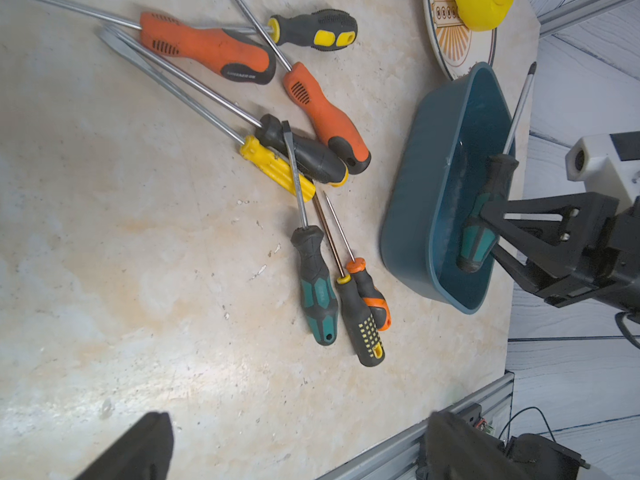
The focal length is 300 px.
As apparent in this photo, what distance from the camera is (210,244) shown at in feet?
0.659

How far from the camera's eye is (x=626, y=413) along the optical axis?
0.648 m

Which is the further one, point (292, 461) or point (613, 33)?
point (613, 33)

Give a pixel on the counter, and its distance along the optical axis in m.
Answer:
[38, 201], 0.135 m

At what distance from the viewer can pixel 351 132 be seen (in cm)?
25.4

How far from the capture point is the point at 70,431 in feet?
0.482

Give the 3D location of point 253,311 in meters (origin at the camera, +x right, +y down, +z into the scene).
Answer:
(-0.053, 0.053, 0.228)

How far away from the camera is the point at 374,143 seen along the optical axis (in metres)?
0.324

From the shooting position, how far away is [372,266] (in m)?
0.333

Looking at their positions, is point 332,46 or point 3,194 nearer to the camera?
point 3,194

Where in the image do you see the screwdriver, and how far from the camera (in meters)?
(502, 174), 0.311 meters

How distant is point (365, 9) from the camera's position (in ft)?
0.994

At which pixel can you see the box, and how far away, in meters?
(407, 191), 0.318 meters

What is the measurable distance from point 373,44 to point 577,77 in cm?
60.4

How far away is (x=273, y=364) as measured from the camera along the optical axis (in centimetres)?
24.4

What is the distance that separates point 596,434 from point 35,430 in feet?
3.059

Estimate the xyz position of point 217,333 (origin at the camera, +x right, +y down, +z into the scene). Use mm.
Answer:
(-75, 64, 207)

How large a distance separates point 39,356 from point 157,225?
8.7 centimetres

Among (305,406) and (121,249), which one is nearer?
(121,249)

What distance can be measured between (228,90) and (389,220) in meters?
0.197
